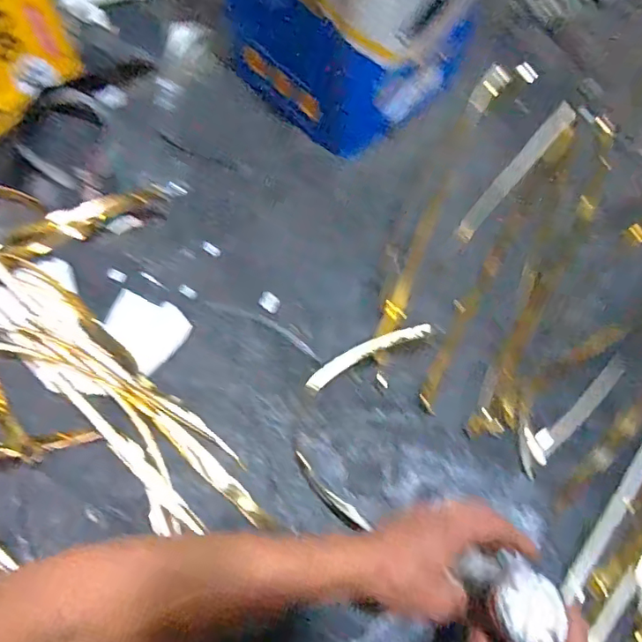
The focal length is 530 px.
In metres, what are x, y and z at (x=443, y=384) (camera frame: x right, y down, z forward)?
(0.137, 0.071, 0.596)

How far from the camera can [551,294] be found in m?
0.64

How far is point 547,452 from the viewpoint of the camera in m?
0.57

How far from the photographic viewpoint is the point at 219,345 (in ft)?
1.93

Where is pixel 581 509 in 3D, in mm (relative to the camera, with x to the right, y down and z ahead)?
(270, 195, 550)

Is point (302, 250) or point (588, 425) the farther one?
point (302, 250)

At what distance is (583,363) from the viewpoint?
0.60 m

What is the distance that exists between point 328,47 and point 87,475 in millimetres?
559

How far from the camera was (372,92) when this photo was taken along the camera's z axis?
25.24 inches

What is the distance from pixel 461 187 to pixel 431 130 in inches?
3.39

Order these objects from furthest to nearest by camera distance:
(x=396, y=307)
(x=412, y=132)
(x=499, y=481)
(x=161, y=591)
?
(x=412, y=132) → (x=396, y=307) → (x=499, y=481) → (x=161, y=591)

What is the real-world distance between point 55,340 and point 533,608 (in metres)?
0.52

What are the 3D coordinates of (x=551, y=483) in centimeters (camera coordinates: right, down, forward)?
(24.3, 17.1, 56.0)

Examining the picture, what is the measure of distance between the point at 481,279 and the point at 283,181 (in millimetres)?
277

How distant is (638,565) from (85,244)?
2.216ft

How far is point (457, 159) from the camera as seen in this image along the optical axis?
695 mm

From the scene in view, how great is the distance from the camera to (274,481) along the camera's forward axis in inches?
21.65

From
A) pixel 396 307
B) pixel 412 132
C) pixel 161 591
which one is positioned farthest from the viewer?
pixel 412 132

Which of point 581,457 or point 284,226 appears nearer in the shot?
point 581,457

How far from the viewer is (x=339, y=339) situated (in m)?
0.60

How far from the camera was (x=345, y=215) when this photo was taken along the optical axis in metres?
0.67

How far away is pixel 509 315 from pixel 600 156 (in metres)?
0.25
